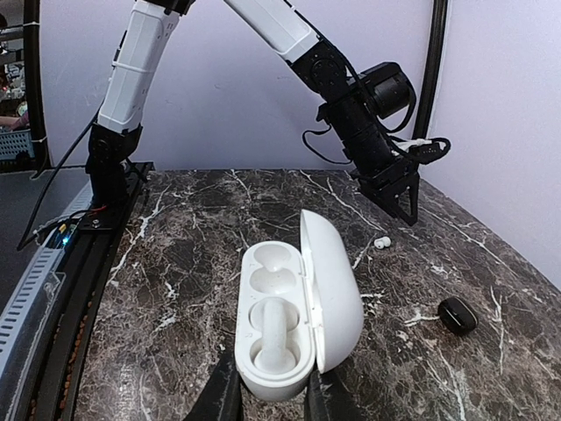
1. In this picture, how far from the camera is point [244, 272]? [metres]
The camera is 0.108 m from point [244, 272].
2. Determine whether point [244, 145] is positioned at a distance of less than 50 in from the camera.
Yes
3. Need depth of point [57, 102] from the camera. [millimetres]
The depth is 553 mm.
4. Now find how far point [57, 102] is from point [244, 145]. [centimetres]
47.9 cm
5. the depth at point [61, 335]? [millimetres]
Looks like 241 mm.
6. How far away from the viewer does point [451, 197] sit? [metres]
Roughly 0.681 m.
